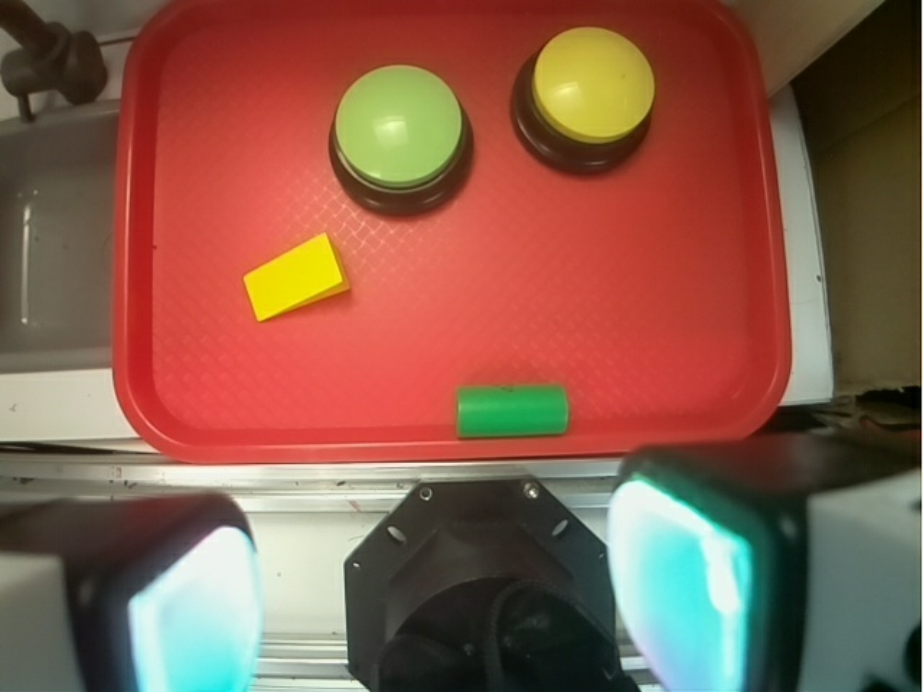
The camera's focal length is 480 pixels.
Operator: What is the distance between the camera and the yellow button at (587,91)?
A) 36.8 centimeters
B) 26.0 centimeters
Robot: B
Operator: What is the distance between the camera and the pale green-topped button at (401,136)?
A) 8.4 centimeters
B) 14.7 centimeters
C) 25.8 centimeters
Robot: C
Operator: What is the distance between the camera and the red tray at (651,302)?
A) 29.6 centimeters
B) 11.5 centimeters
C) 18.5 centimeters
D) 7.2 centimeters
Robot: A
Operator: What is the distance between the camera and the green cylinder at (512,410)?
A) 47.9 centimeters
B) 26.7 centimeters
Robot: B
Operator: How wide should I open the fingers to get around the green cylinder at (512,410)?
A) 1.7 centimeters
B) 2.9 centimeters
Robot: B
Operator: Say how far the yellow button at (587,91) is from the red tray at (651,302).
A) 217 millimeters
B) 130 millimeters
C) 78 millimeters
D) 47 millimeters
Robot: B
